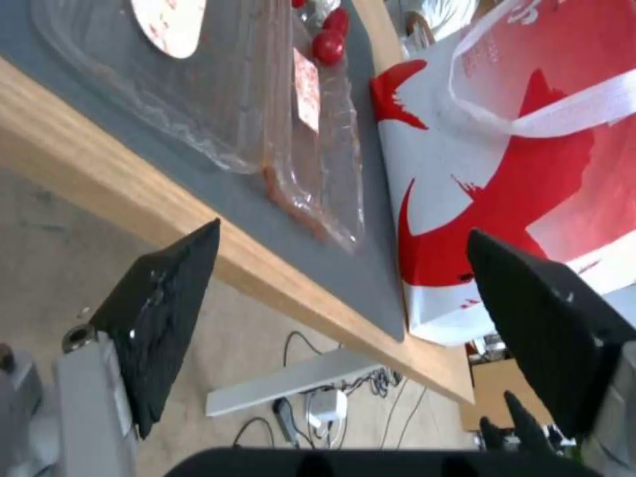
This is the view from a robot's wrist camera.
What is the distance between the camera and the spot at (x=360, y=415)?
Approximately 167.3 centimetres.
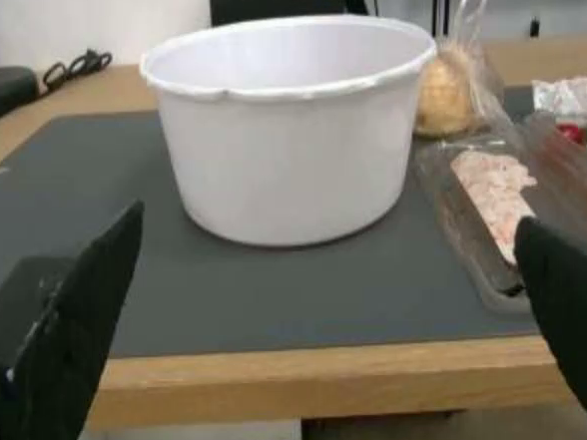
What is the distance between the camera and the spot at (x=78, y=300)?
Approximately 9.2 centimetres.
